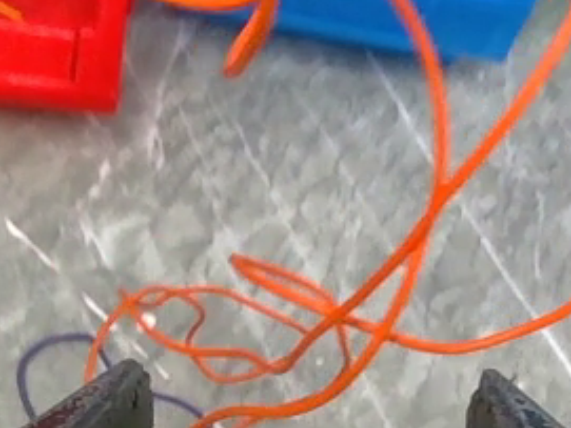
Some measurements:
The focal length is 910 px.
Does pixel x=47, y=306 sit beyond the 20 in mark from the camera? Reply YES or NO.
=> NO.
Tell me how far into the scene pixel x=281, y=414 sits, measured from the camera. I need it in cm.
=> 29.9 cm.
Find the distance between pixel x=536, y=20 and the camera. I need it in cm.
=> 45.4 cm.
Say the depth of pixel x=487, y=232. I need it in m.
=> 0.366 m.
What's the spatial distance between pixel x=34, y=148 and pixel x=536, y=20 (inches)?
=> 10.0 in.
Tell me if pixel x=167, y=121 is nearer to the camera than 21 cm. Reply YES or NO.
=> NO.
